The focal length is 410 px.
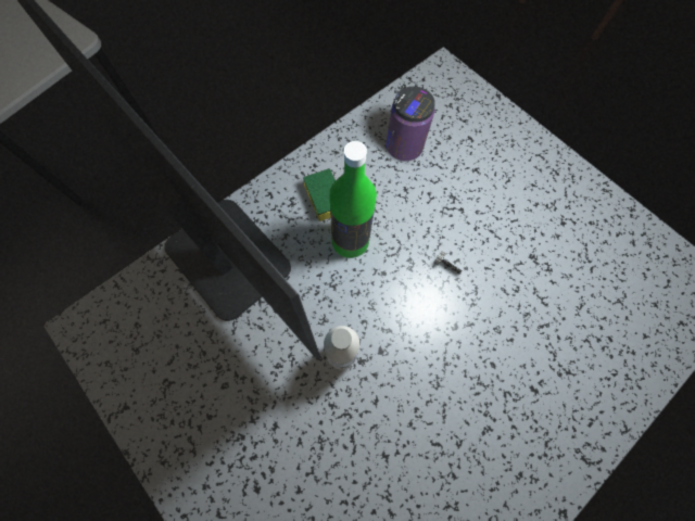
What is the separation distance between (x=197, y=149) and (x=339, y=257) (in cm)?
110.6

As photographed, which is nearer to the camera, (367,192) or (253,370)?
(367,192)

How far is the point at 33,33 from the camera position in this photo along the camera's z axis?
48.47 inches

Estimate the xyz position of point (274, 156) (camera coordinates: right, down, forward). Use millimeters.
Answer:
(-294, -416, 1629)

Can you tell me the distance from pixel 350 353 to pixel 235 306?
0.262 meters

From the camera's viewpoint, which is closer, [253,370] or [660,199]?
[253,370]

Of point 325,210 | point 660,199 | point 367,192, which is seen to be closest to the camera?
point 367,192

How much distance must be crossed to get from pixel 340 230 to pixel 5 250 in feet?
4.739

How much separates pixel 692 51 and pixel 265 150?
6.534 feet

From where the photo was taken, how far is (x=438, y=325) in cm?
76.6

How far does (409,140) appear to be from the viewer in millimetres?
821

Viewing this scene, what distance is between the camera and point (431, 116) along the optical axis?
0.787 metres

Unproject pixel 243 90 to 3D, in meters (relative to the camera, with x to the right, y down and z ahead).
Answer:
(-0.446, -0.730, 1.747)

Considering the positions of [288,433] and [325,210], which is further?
[325,210]

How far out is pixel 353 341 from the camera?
0.624 metres

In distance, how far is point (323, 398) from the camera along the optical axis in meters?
0.717

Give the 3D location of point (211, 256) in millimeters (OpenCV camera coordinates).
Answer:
(-235, -7, 701)

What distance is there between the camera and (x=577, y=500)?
0.666m

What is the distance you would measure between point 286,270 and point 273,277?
1.597 feet

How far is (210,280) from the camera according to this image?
2.562 feet

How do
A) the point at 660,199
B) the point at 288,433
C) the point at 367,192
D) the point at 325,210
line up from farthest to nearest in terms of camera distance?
1. the point at 660,199
2. the point at 325,210
3. the point at 288,433
4. the point at 367,192

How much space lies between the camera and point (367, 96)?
1.746 m

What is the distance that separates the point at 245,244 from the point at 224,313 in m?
0.480
